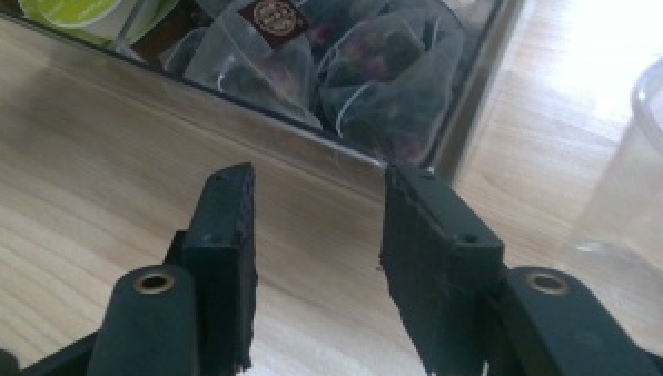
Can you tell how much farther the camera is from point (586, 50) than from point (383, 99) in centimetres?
roughly 13.2 centimeters

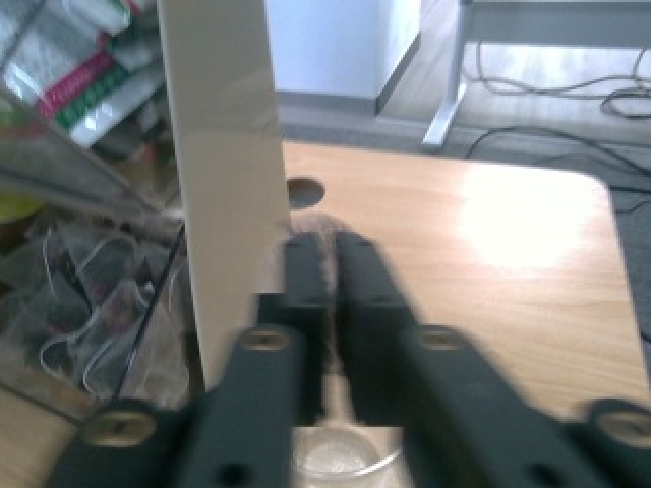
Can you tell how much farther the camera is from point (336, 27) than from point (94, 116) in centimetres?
roughly 156.5 centimeters

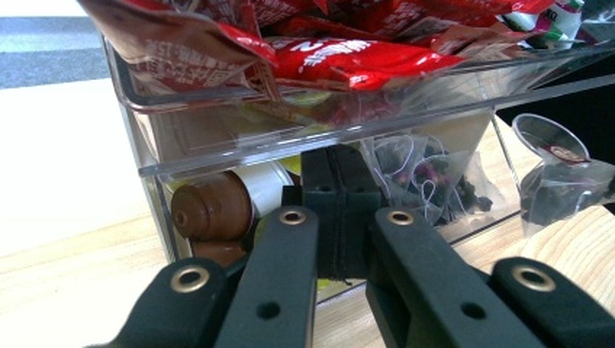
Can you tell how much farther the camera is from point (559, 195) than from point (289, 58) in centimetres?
roughly 10.5 centimeters

